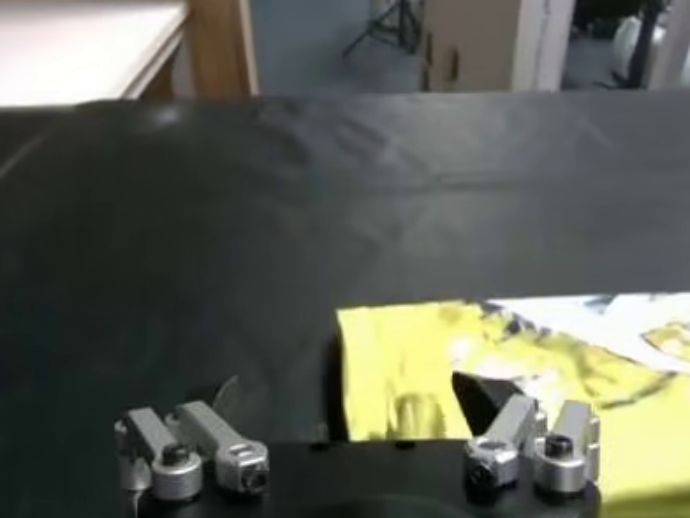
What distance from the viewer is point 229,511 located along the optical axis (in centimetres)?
14.3

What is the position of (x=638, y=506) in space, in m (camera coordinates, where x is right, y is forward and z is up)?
(0.114, 0.229, -0.096)

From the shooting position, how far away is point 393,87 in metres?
2.887

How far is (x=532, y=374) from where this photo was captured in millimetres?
282

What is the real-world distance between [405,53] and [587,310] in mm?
3247

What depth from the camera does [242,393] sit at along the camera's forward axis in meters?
0.279

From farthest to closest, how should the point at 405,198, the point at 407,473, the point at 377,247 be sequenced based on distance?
the point at 405,198
the point at 377,247
the point at 407,473

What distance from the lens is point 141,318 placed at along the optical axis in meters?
0.324

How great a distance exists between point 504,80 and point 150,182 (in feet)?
3.233

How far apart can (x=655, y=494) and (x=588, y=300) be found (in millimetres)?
102

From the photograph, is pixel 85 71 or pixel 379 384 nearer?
pixel 379 384

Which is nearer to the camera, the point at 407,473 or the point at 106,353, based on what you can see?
the point at 407,473

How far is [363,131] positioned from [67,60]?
18.11 inches

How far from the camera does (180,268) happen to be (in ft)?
1.186

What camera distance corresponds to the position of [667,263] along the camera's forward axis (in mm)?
362

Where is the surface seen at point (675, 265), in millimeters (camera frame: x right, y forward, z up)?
(203, 360, -4)

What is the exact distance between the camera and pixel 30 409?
26.9 centimetres

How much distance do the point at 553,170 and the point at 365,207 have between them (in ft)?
0.520

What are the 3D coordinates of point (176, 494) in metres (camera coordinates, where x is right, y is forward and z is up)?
(-0.043, 0.147, -0.060)

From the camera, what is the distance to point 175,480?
147 mm

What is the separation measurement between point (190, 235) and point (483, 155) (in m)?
0.246

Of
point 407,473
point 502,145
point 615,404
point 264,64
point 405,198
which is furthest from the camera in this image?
point 264,64
